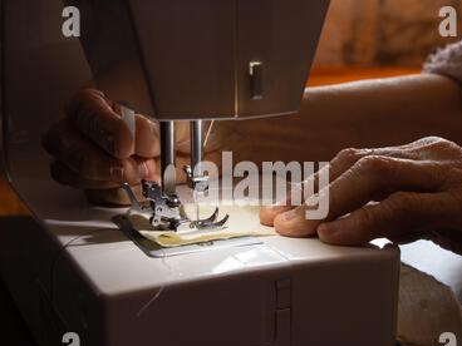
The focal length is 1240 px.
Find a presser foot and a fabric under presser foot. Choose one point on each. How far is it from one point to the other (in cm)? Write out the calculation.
Presser foot: at (171, 211), depth ≈ 50.7 cm
Fabric under presser foot: at (229, 231), depth ≈ 50.7 cm
Gap in the image plane ≈ 2.5 cm
Depth gap = 50.7 - 50.7 = 0.0 cm
Distance = √(gap in the image plane² + depth gap²) = √(2.5² + 0.0²) = 2.5 cm
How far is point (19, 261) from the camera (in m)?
0.554
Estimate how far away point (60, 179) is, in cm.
55.6
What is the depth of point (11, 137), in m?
0.561
